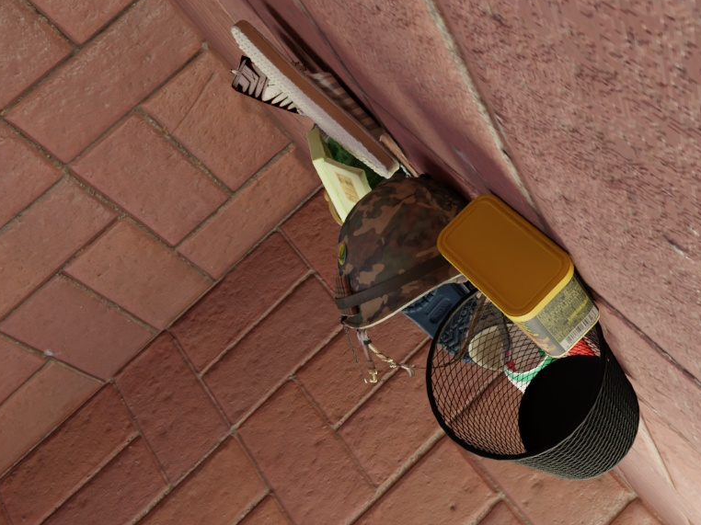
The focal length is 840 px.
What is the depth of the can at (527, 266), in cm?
77.4
